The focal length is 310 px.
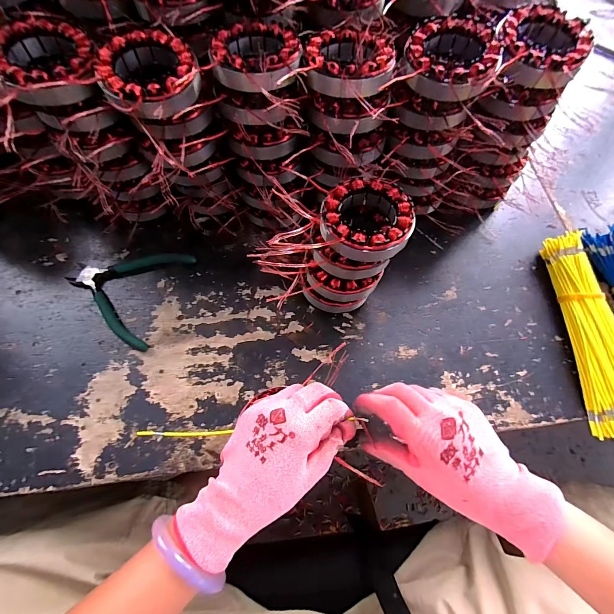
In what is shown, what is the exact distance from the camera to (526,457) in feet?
2.736

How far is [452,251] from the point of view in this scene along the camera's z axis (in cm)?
42.4

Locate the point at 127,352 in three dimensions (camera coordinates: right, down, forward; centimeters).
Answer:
(-20.6, 5.2, 35.3)

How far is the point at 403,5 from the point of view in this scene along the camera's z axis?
1.196 feet

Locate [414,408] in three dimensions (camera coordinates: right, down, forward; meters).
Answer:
(0.088, 0.083, 0.253)

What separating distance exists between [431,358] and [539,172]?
1.190 ft

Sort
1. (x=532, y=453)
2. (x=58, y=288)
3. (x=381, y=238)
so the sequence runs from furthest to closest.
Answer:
(x=532, y=453)
(x=58, y=288)
(x=381, y=238)

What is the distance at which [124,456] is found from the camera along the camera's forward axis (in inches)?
12.02

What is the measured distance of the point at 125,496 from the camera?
1.360 feet

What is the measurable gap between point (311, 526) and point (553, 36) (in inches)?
37.32

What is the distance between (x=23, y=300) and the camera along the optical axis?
371mm

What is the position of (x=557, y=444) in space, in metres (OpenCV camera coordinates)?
(0.678, 0.373, 0.836)

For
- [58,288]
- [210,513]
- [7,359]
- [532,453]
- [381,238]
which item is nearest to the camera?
[210,513]

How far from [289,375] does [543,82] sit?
0.382 m

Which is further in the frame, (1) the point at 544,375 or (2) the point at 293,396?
(1) the point at 544,375

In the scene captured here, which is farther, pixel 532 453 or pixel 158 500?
pixel 532 453

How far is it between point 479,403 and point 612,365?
0.150 m

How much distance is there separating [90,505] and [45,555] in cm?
8.1

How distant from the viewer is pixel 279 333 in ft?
1.208

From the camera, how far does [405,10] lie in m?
0.366

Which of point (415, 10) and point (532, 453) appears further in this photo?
point (532, 453)

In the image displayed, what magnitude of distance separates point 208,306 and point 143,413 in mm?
136

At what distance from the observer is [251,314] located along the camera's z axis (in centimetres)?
37.7
